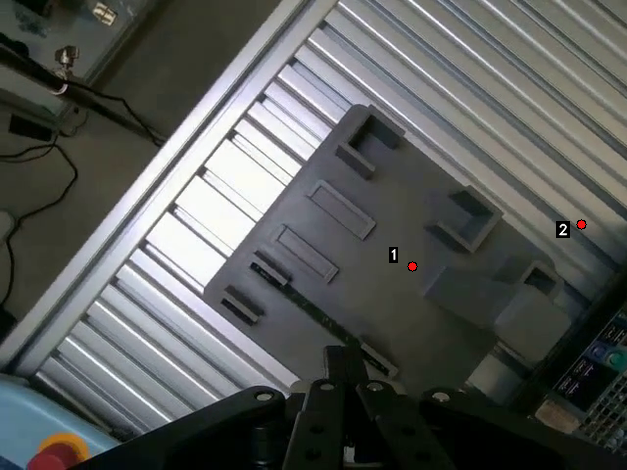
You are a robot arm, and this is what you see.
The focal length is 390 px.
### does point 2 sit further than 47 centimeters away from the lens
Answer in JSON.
{"estimate": false}

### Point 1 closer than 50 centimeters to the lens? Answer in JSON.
{"estimate": true}

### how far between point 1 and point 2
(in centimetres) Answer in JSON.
{"estimate_cm": 15.1}

